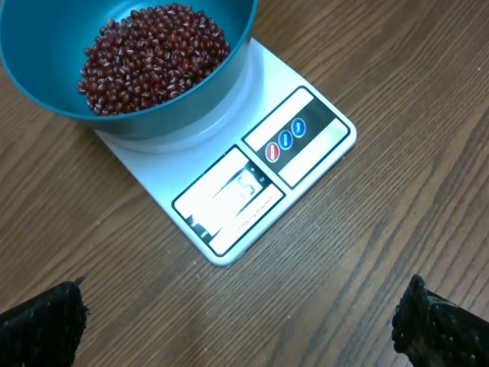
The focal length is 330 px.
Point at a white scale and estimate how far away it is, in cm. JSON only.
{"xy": [226, 172], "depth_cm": 25.2}
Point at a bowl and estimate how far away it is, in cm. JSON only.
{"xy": [47, 29], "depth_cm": 23.9}
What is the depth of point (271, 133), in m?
0.26
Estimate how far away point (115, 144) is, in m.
0.26
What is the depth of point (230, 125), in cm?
26.1
